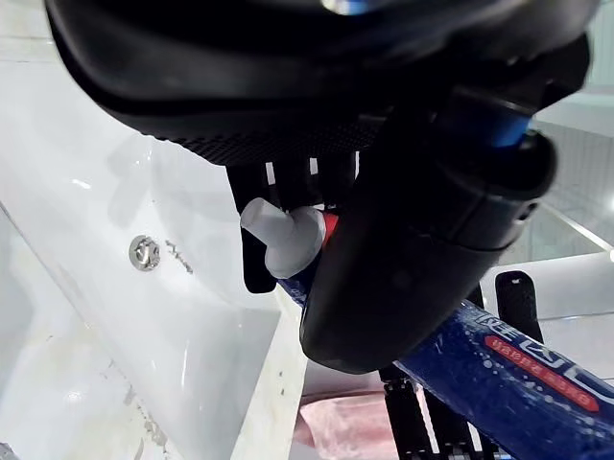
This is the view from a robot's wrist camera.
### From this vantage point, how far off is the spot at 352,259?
approx. 61 millimeters

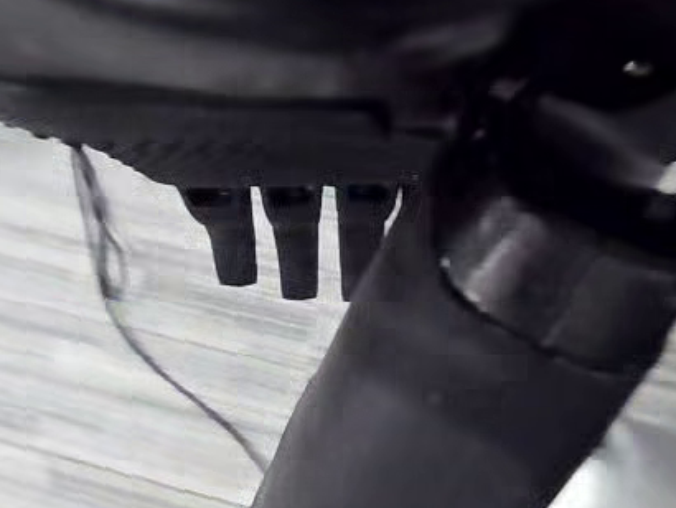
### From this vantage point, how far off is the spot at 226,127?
approx. 65 millimeters

